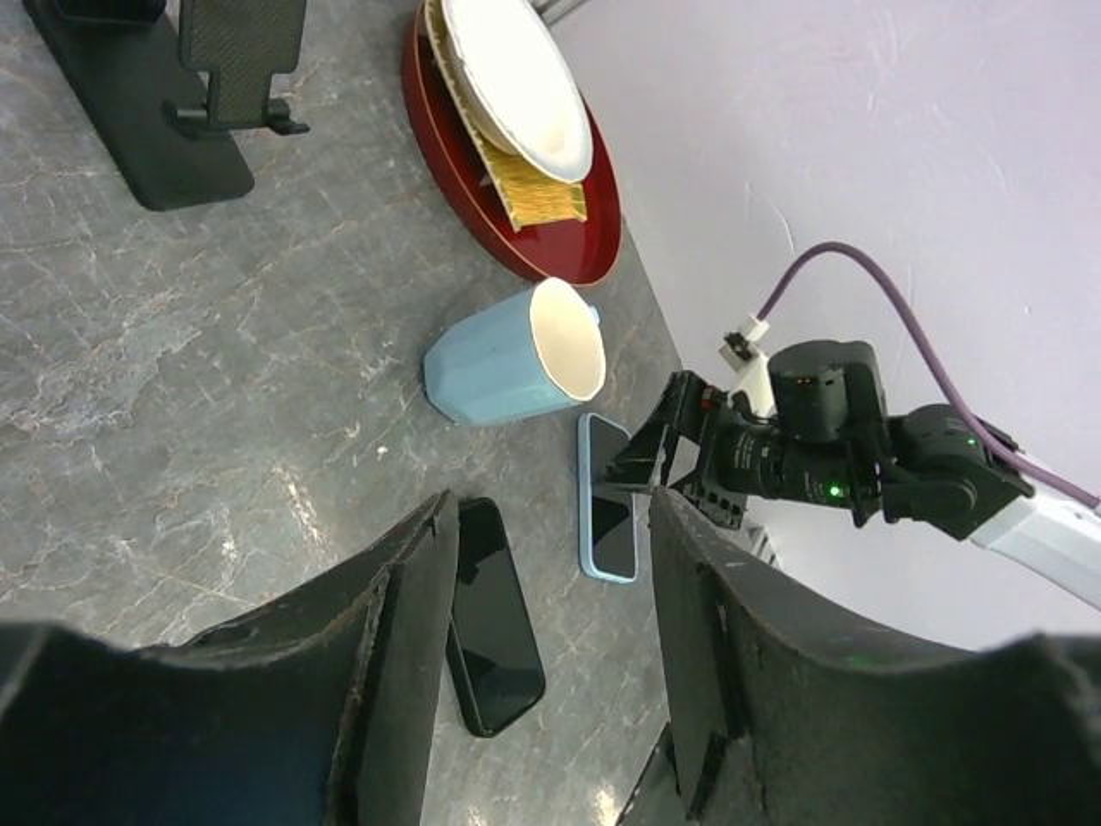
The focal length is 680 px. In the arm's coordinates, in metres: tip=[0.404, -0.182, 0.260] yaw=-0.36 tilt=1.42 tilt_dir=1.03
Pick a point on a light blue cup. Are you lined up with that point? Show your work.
Light blue cup: at (522, 360)
Where the gripper would land if lowered straight down: (121, 619)
Error right in the image ≈ 0.149 m
Error up in the image ≈ 0.162 m
Image right, in the arm's axes = (cos(yaw), sin(yaw)) = (cos(-0.36), sin(-0.36)) = (0.936, -0.352)
Image up, in the arm's axes = (-sin(yaw), cos(yaw)) = (0.352, 0.936)
Move = error right × image right + error up × image up = 0.149 × (0.936, -0.352) + 0.162 × (0.352, 0.936) = (0.196, 0.099) m
New position = tip + move = (0.404, -0.182) + (0.196, 0.099) = (0.600, -0.083) m
Length of the move = √(0.196² + 0.099²) = 0.220 m
Lined up (within 0.02 m)? 0.220 ≥ 0.02, so no
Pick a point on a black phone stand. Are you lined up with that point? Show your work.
Black phone stand: at (93, 33)
Where the gripper would land if lowered straight down: (121, 619)
Error right in the image ≈ -0.093 m
Error up in the image ≈ 0.275 m
Image right, in the arm's axes = (cos(yaw), sin(yaw)) = (cos(-0.36), sin(-0.36)) = (0.936, -0.352)
Image up, in the arm's axes = (-sin(yaw), cos(yaw)) = (0.352, 0.936)
Move = error right × image right + error up × image up = -0.093 × (0.936, -0.352) + 0.275 × (0.352, 0.936) = (0.010, 0.290) m
New position = tip + move = (0.404, -0.182) + (0.010, 0.290) = (0.414, 0.108) m
Length of the move = √(0.010² + 0.290²) = 0.290 m
Lined up (within 0.02 m)? 0.290 ≥ 0.02, so no
